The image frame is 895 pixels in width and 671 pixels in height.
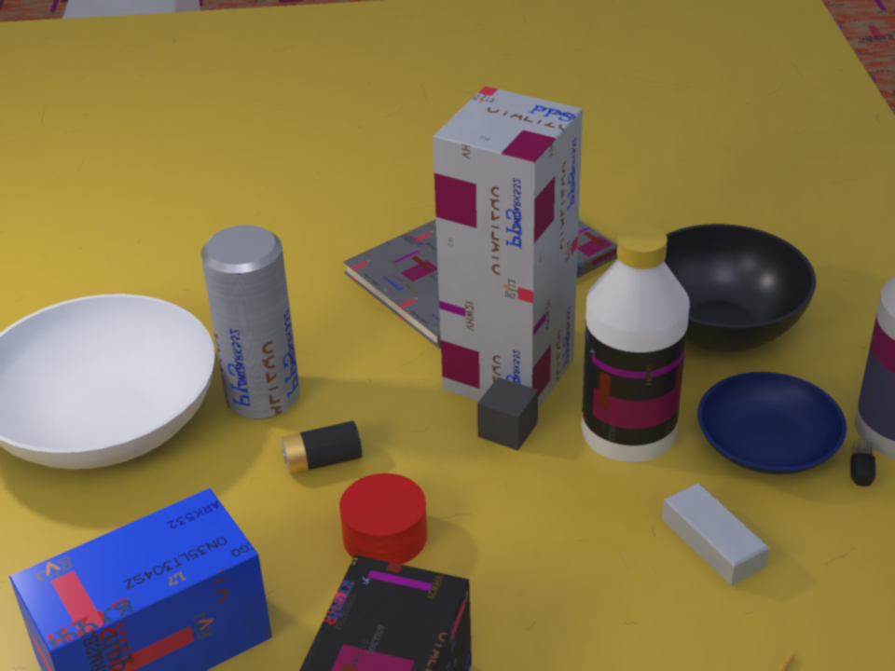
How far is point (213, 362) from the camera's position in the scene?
37.88 inches

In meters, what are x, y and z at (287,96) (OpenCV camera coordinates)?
(-0.153, -0.229, 1.345)

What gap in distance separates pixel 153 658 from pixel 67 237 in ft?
1.605

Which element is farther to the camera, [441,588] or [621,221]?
[621,221]

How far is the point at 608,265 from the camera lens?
44.00 inches

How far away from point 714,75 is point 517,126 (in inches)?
21.02

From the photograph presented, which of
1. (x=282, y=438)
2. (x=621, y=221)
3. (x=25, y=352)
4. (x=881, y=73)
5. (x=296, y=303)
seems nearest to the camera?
(x=282, y=438)

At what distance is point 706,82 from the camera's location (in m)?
1.344

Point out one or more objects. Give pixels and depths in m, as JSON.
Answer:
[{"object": "box", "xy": [149, 595], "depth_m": 0.767}, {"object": "bottle", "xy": [634, 350], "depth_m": 0.882}]

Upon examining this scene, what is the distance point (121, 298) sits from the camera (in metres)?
1.024

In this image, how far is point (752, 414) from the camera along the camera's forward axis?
0.970 meters

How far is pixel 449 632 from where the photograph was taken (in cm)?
74.3

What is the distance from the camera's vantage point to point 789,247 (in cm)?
104.8

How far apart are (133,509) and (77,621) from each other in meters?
0.172

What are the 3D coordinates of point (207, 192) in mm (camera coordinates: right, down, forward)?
(-208, -124, 1217)

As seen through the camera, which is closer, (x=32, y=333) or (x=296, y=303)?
(x=32, y=333)

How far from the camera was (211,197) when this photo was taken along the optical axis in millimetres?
1211

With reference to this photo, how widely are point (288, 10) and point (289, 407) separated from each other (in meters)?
0.641
